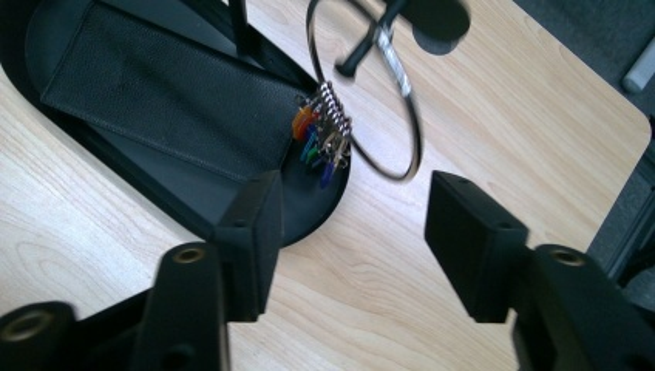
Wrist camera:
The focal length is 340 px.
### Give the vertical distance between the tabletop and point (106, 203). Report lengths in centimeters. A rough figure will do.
0 centimeters.

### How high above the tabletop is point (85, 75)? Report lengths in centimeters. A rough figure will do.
2 centimeters.

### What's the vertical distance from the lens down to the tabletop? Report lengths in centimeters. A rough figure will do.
29 centimeters.

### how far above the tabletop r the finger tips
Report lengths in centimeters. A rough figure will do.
18 centimeters.

